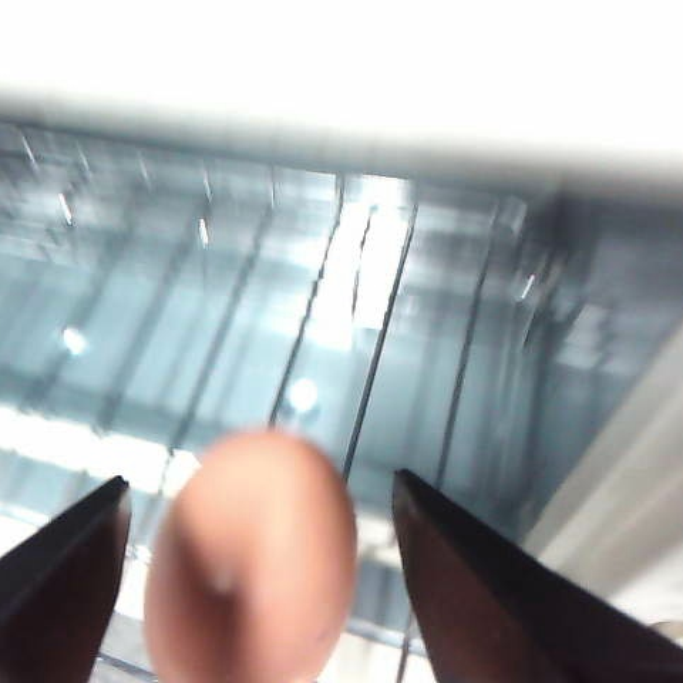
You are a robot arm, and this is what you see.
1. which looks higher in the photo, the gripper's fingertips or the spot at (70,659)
the gripper's fingertips
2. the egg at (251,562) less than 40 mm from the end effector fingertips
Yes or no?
yes
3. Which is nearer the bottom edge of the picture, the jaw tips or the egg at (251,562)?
the egg at (251,562)
